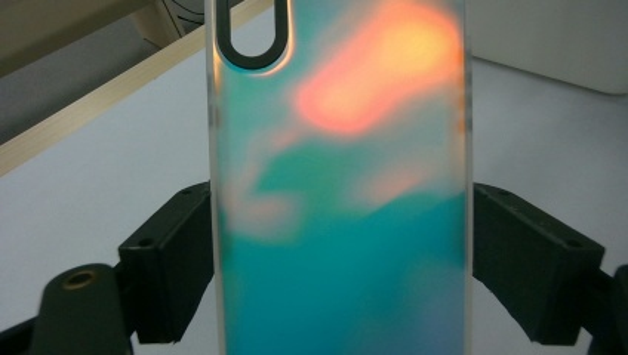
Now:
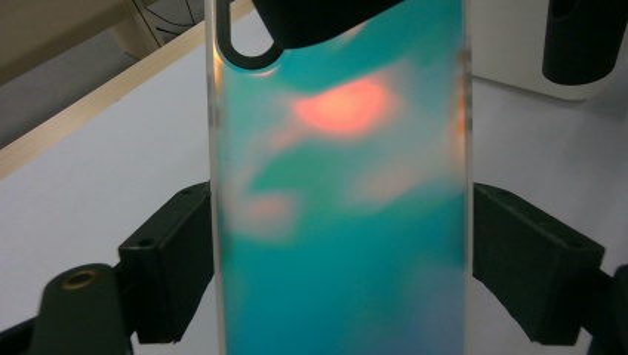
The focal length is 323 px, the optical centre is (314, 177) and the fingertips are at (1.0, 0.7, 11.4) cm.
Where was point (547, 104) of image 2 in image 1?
[588, 98]
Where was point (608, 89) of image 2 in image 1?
out of view
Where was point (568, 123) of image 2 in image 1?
[605, 119]
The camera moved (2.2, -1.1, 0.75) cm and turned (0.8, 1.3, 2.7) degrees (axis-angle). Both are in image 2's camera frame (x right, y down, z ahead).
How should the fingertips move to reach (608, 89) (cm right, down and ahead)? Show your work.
Match in image 1: out of view, so can't triangulate
Estimated depth ≈ 24.4 cm
Right of the camera ≈ 22.5 cm
Down from the camera ≈ -6.8 cm
Offset = (right, down, depth) - fingertips = (22.5, -6.8, 24.4) - (1.0, 0.7, 11.4) = (21.5, -7.5, 13.0) cm
Between the fingers? no
